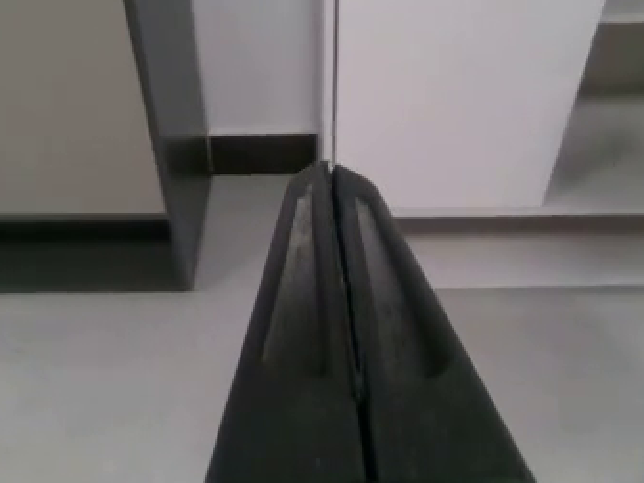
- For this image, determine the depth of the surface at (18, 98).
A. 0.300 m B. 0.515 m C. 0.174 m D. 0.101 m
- B
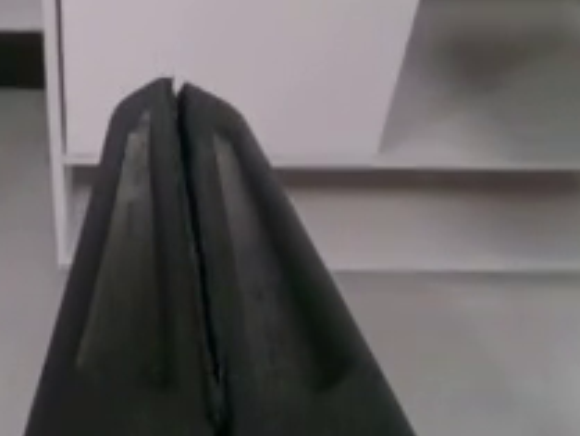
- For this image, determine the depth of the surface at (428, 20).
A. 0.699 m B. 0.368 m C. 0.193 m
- A
